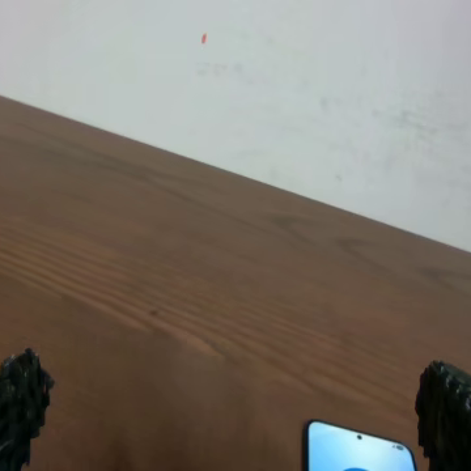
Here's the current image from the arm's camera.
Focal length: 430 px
Estimate depth: the phone at column 340, row 449. Answer in centimeters. Number only. 27.2
I need to point straight at the phone at column 340, row 449. How much left/right, how much up/down in centimeters? Number only. Count right and down as positive. 7.0, 17.1
